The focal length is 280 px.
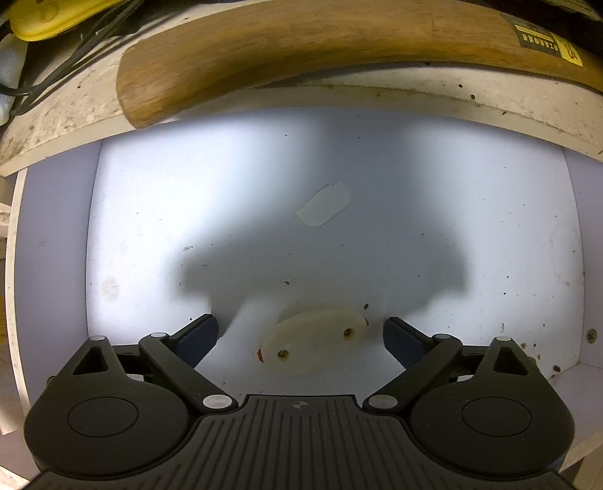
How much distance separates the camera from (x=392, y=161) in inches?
5.96

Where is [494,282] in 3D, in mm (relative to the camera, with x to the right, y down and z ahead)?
(119, 17, 143)

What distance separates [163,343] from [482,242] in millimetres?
173

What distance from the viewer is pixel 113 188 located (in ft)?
0.50

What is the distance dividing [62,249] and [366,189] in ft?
0.59

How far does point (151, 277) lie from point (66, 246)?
0.06m

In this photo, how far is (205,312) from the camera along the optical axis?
144 mm

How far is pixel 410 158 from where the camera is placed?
152 mm

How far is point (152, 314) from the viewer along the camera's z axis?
0.472 feet

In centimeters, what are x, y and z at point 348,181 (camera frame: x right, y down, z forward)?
(2.7, -4.0, 15.0)

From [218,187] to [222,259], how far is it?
0.04 metres

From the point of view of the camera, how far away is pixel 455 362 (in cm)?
8.0

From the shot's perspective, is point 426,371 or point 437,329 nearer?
point 426,371

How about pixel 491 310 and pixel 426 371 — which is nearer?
pixel 426 371

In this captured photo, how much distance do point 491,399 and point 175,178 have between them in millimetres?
177

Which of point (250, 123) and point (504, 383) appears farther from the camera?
point (250, 123)

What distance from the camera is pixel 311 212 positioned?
0.488ft

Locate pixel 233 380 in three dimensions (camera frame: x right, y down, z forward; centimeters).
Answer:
(-3.5, 6.7, 14.0)

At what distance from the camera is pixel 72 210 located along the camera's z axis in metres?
0.13

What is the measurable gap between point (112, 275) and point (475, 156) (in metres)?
0.24

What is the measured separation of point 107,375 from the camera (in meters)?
0.06
